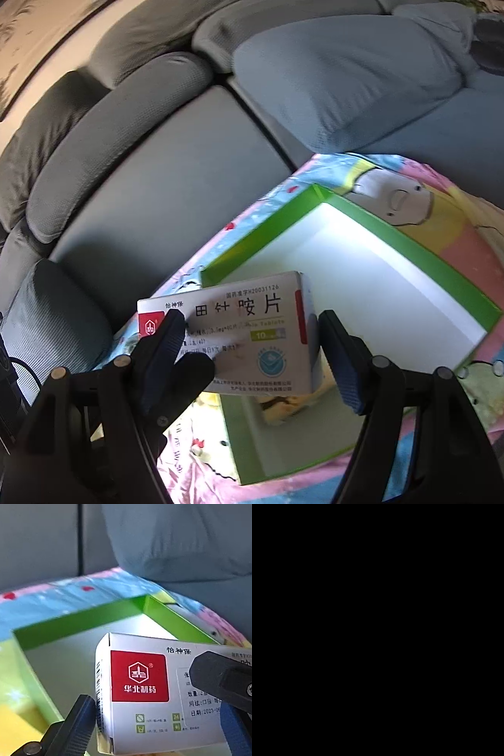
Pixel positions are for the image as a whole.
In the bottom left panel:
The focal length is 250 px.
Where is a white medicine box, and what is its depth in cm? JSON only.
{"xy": [158, 702], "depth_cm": 10.4}
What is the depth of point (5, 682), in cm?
24.7
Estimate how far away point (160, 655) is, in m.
0.112
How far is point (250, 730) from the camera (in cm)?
8.3
